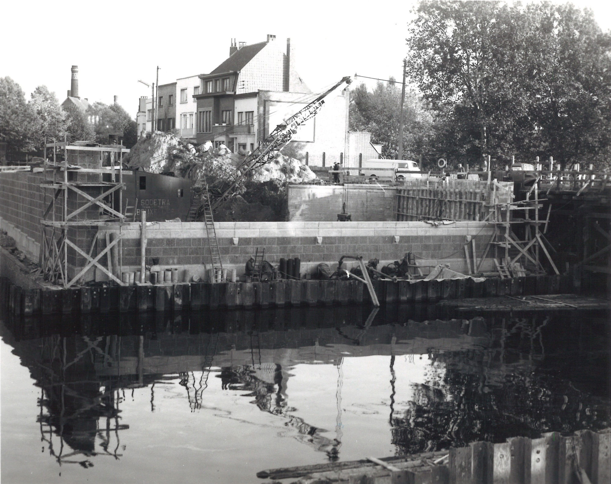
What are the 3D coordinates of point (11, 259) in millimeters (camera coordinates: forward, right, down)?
(33062, -13111, 791)

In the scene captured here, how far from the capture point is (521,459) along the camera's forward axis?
10992mm

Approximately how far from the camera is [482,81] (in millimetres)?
53688

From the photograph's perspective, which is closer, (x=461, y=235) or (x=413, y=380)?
(x=413, y=380)

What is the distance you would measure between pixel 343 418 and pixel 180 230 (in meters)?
14.2

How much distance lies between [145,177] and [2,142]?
38.5 m

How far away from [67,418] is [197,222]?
14638mm

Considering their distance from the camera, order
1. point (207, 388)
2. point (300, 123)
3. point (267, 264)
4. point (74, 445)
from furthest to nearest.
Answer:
point (300, 123), point (267, 264), point (207, 388), point (74, 445)

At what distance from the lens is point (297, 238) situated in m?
30.9

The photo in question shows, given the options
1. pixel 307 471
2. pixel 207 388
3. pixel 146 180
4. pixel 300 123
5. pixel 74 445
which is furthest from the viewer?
pixel 300 123

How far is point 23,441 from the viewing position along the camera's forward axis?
48.3ft

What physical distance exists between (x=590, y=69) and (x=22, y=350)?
4306 cm

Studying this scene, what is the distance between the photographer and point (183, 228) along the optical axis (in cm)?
2886

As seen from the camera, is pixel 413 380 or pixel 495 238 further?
pixel 495 238

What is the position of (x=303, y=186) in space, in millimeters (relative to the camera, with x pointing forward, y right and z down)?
(43281, -98, -3213)

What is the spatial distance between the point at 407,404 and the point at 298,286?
1222cm

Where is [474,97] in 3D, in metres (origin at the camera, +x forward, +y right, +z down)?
(53.91, 12.31, -10.49)

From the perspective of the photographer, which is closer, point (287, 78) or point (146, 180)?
point (146, 180)

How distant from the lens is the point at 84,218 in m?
27.4

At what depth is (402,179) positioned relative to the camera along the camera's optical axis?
151 ft

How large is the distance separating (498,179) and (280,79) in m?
32.5

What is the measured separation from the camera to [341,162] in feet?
196

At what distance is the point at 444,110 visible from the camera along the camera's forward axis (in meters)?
59.5
